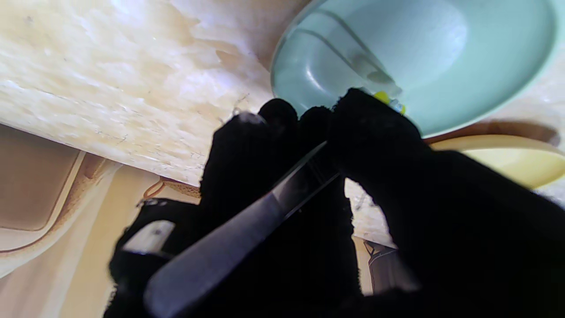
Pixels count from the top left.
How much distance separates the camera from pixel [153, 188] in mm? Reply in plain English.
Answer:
Roughly 354 mm.
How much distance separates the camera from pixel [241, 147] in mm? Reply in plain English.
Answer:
Roughly 79 mm.
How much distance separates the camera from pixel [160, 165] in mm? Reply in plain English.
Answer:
Roughly 326 mm.
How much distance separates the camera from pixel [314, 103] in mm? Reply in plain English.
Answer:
Roughly 132 mm.
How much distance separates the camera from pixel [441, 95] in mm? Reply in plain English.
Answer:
Roughly 116 mm.
